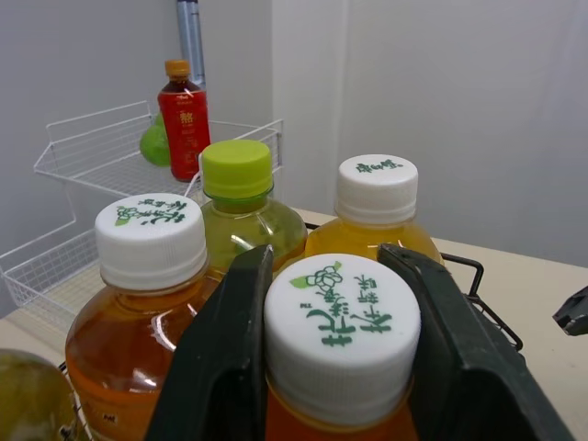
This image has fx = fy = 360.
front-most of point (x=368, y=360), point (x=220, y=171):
Point (x=368, y=360).
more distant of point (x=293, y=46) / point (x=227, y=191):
Point (x=293, y=46).
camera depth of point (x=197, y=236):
10.5 cm.
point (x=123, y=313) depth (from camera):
10.9 cm.
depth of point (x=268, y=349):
6.9 cm.
